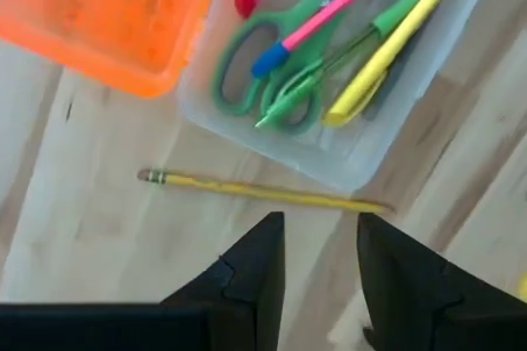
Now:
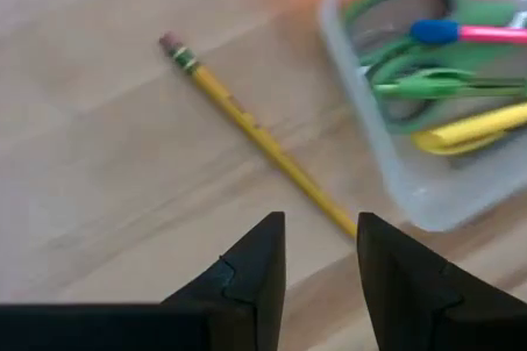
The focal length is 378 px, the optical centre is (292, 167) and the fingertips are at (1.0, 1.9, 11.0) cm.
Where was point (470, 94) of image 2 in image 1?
[341, 64]
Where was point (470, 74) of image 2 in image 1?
[321, 61]
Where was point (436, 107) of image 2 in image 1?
[316, 97]
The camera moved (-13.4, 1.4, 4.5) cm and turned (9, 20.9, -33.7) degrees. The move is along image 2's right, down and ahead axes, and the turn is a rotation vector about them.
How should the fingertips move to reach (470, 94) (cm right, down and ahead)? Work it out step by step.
In image 1: (341, 64)
Lens distortion: small
With the camera's turn undone = (341, 64) rotated by (-9, -20.9, 33.7) degrees = (241, 127)
Disparity in x = 241 - 470 = -229 px
Pixels from centre = 241 - 292 = -51 px
Depth = (focal length · move right - pixels from centre · move ahead) / disparity = (378 · (-13.4) - (-51) · 4.5) / (-229) = (-5065.2 - (-229.5)) / (-229) = -4835.7 / (-229) = 21.1 cm
Right of the camera = (x - centre x) · depth / focal length = (470 - 292) · 21.1 / 378 = 9.9 cm
Down from the camera = (y - centre y) · depth / focal length = (94 - 167) · 21.1 / 378 = -4.1 cm
From the fingertips = (right, down, depth) - fingertips = (9.9, -4.1, 21.1) - (1.0, 1.9, 11.0) = (8.9, -6.0, 10.1) cm
Between the fingers? no
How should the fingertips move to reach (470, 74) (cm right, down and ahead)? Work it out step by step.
In image 1: (321, 61)
Lens distortion: small
With the camera's turn undone = (321, 61) rotated by (-9, -20.9, 33.7) degrees = (226, 113)
Disparity in x = 226 - 470 = -244 px
Pixels from centre = 226 - 292 = -66 px
Depth = (focal length · move right - pixels from centre · move ahead) / disparity = (378 · (-13.4) - (-66) · 4.5) / (-244) = (-5065.2 - (-297)) / (-244) = -4768.2 / (-244) = 19.5 cm
Right of the camera = (x - centre x) · depth / focal length = (470 - 292) · 19.5 / 378 = 9.2 cm
Down from the camera = (y - centre y) · depth / focal length = (74 - 167) · 19.5 / 378 = -4.8 cm
From the fingertips = (right, down, depth) - fingertips = (9.2, -4.8, 19.5) - (1.0, 1.9, 11.0) = (8.2, -6.7, 8.5) cm
Between the fingers? no
